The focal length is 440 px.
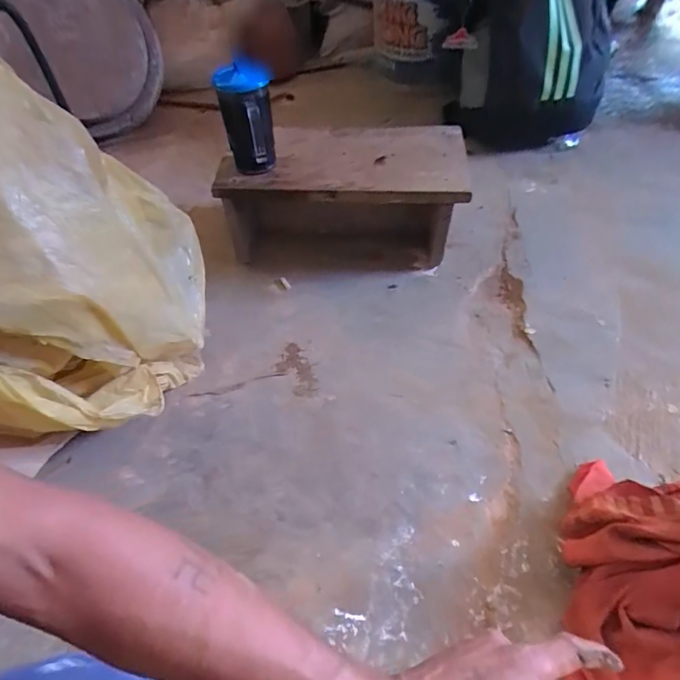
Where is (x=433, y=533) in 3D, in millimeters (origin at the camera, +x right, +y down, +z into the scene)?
(106, 218, 503)

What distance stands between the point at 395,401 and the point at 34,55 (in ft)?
2.828

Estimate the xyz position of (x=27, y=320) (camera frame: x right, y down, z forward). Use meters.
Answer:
(-0.299, -0.018, 0.425)

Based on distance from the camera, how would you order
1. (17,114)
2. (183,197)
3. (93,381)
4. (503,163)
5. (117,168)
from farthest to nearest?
(183,197)
(503,163)
(93,381)
(117,168)
(17,114)

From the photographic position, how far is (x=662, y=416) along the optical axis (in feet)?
1.852

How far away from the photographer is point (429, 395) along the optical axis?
2.025ft

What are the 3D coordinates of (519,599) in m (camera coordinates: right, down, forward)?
(0.184, 0.267, 0.457)

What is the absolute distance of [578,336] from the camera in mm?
646

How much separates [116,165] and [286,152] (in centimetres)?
28.4

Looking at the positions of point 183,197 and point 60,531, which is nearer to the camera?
point 60,531

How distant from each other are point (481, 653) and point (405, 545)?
19.5 centimetres

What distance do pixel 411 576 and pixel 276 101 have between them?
1165 millimetres

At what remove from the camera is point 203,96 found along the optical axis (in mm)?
1134

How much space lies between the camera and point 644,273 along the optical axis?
2.388 ft

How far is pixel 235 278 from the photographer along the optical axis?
31.18 inches

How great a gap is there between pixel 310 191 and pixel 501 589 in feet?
1.824

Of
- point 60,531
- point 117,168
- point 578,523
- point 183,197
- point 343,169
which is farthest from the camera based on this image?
point 183,197

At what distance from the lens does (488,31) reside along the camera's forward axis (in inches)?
32.32

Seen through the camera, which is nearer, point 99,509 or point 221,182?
point 99,509

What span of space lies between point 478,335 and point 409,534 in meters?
0.314

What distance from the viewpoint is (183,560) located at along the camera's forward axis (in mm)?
282

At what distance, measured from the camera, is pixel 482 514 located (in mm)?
514
